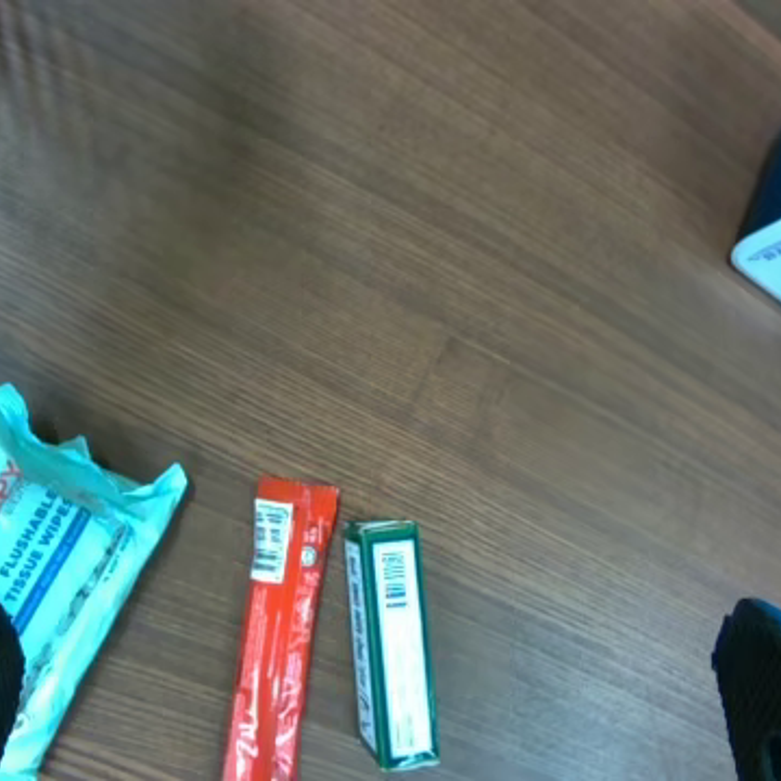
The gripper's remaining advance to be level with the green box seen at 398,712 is 12.0 cm.
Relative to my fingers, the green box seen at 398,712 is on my right.
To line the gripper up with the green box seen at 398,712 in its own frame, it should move 1.0 cm right and 16.0 cm down.
